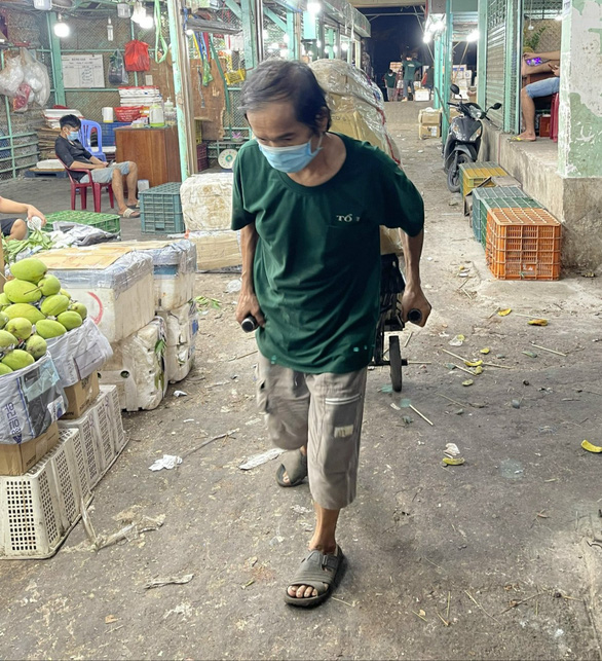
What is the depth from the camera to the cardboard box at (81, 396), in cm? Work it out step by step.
Edge pixels: (97, 373), (64, 419)
Real size across the view ~ 26.7 cm
Apparent size = sqrt((97 - 64)**2 + (419 - 373)**2) = 57 px
Focal length ~ 730 px
Depth = focal length * real size / apparent size = 730 * 26.7 / 57 = 341.9 cm
